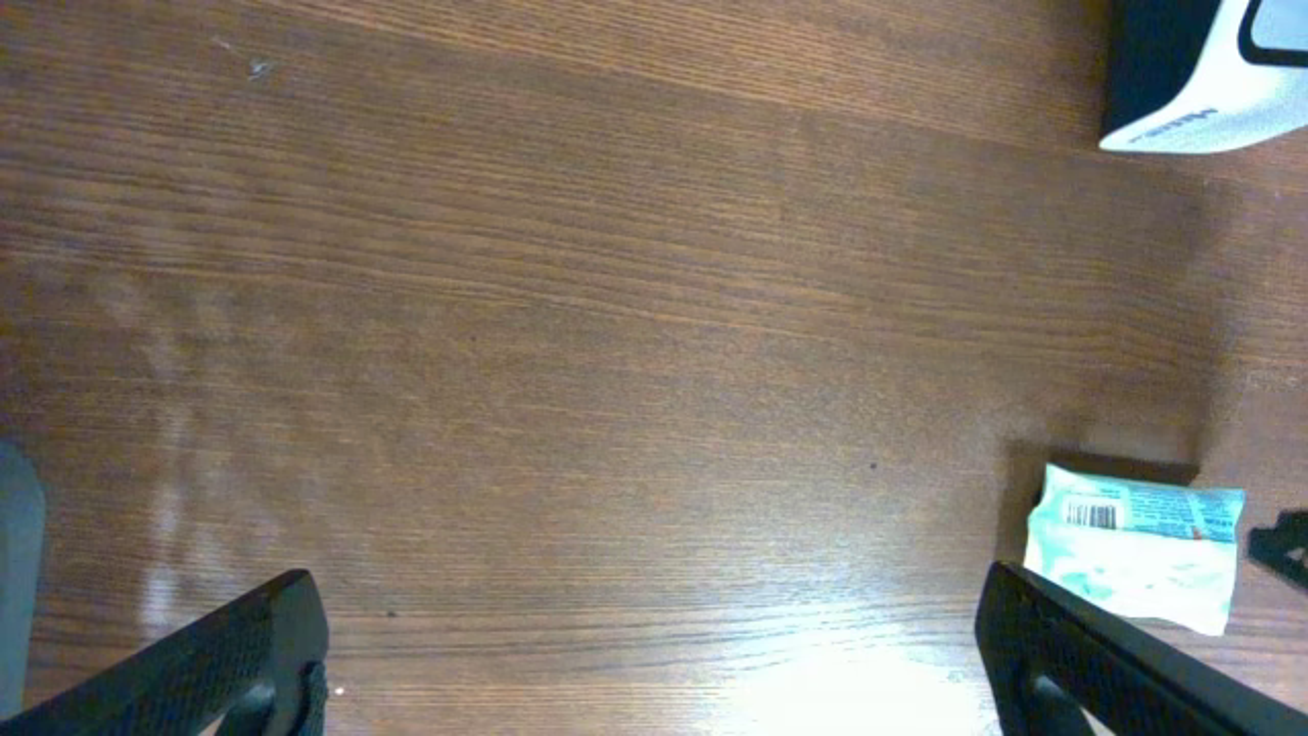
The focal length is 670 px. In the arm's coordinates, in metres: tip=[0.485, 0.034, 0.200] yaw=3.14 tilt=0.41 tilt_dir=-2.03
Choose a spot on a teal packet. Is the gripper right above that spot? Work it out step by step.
Teal packet: at (1129, 538)
Where the gripper would land: (565, 402)
Offset right in the picture ~ 0.286 m
Offset up in the picture ~ -0.073 m
Picture right, in the arm's axes = (cos(yaw), sin(yaw)) = (cos(3.14), sin(3.14)) = (-1.000, 0.002)
Picture up, in the arm's axes = (-sin(yaw), cos(yaw)) = (-0.002, -1.000)
Move = offset right * picture right + offset up * picture up = 0.286 * (-1.000, 0.002) + (-0.073) * (-0.002, -1.000) = (-0.286, 0.074) m
New position = tip + move = (0.485, 0.034) + (-0.286, 0.074) = (0.199, 0.108) m
Distance to move = sqrt((-0.286)**2 + 0.074**2) = 0.295 m
Lined up (within 0.02 m)? 0.295 >= 0.02, so no
